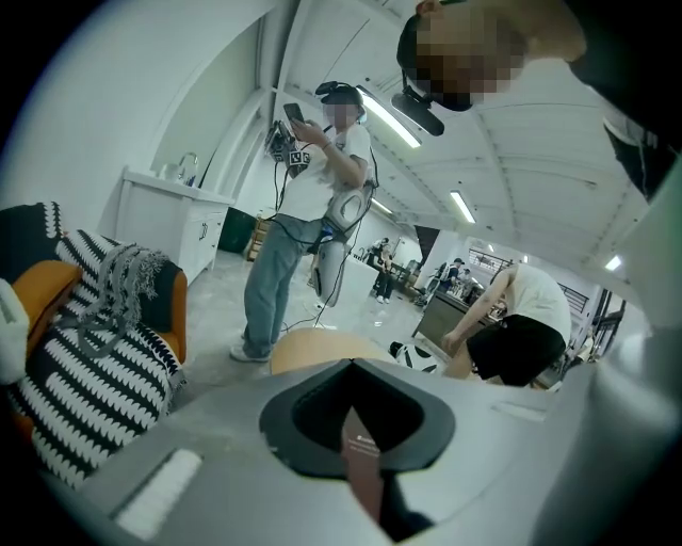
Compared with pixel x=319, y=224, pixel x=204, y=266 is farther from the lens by 0.42 m.
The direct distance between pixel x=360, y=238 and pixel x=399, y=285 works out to 1.73 m.
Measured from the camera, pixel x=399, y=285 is 4.46 m away.
